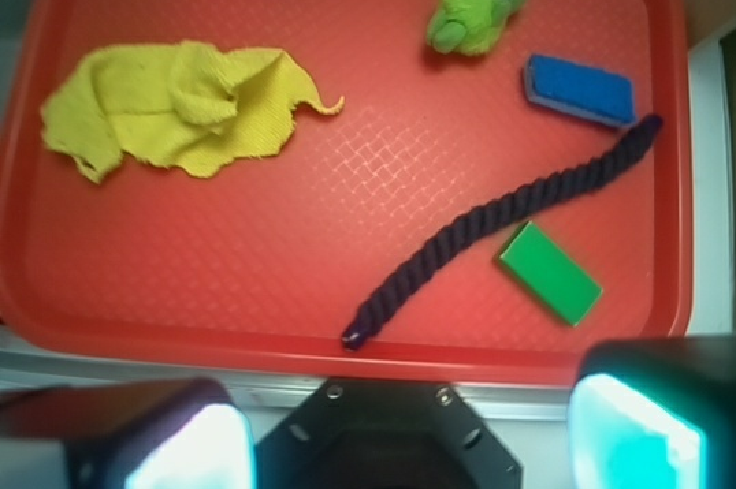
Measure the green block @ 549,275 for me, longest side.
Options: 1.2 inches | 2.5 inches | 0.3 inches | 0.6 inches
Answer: 2.5 inches
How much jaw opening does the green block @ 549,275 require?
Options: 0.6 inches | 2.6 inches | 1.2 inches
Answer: 1.2 inches
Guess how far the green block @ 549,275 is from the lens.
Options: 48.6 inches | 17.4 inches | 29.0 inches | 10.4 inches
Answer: 10.4 inches
